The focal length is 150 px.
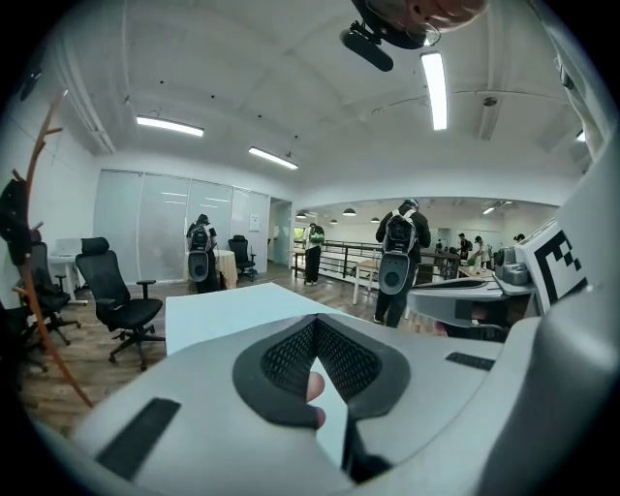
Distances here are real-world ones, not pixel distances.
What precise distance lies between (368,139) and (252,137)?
2.650m

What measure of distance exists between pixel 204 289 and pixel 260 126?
3.318 meters

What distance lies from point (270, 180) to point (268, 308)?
382.0 cm

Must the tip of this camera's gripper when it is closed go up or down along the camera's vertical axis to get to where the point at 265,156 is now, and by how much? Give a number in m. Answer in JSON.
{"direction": "up", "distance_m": 1.835}

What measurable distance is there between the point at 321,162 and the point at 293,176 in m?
0.972

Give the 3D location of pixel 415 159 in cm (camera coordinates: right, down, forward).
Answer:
(213.0, -178.3, 232.2)

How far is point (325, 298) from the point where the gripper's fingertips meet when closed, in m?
2.588

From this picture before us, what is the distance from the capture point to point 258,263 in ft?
12.413

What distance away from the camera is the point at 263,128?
101.49 inches

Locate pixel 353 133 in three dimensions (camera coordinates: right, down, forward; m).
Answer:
(0.955, -2.519, 2.678)

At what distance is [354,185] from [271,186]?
220.0 centimetres

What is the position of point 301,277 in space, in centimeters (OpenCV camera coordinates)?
(-20.5, 78.2, 372.7)

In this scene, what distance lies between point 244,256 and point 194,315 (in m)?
2.868

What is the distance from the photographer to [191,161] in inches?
91.22

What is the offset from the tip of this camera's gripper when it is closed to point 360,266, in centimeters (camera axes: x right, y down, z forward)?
(82.1, 26.5, 217.9)

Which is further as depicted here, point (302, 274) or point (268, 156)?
point (302, 274)

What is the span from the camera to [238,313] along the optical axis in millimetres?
671

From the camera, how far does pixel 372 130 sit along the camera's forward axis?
2.472 metres

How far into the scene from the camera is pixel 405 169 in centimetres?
248.5

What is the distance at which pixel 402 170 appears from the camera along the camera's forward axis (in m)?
2.524

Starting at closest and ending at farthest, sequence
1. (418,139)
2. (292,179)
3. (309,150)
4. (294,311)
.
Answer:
(294,311) < (418,139) < (309,150) < (292,179)

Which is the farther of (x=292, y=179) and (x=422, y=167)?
(x=292, y=179)

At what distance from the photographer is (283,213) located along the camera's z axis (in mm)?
4603

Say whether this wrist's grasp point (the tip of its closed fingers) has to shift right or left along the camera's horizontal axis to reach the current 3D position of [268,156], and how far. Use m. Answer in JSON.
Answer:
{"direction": "left", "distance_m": 0.809}

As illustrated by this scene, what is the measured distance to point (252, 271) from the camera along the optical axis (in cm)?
342.0

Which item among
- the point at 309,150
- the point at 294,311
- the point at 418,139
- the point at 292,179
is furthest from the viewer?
the point at 292,179
